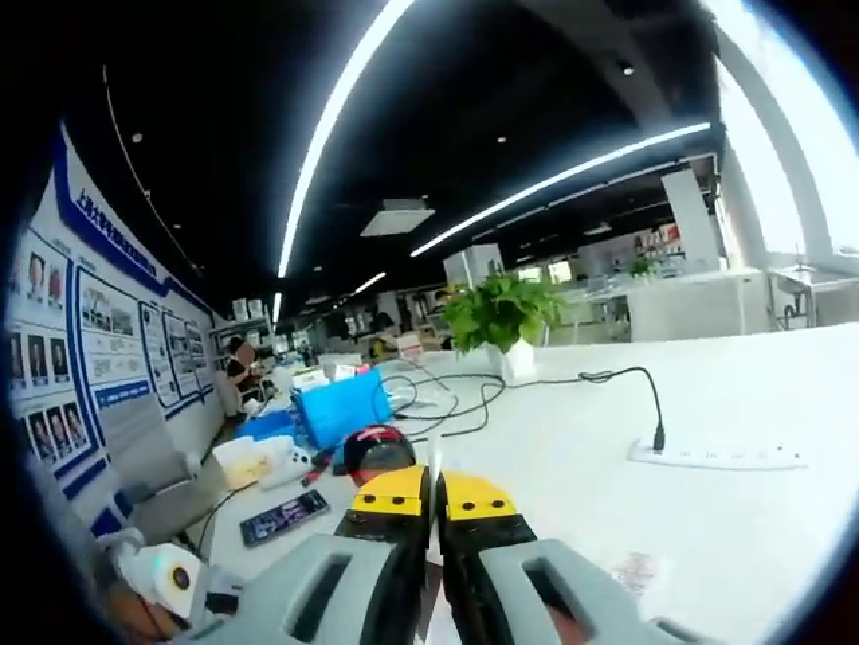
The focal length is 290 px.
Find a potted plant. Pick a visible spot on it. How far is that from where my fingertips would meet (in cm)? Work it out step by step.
Where the fingertips would meet: pixel (469, 448), depth ≈ 12.8 cm
Potted plant: pixel (503, 316), depth ≈ 75.3 cm
Ahead = object depth − fingertip depth = 75.3 − 12.8 = 62.5 cm
Right of the fingertips ≈ 14.5 cm
Down from the fingertips ≈ -9.7 cm
Distance = √(ahead² + right² + down²) = √(62.5² + 14.5² + (-9.7)²) = 64.9 cm
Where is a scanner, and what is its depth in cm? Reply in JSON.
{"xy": [379, 448], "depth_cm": 30.8}
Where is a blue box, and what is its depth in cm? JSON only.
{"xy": [346, 403], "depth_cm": 63.9}
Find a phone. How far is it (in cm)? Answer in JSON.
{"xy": [282, 518], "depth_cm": 31.8}
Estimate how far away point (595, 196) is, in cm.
401.5
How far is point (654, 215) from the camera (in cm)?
387.0
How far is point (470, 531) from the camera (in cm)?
6.4
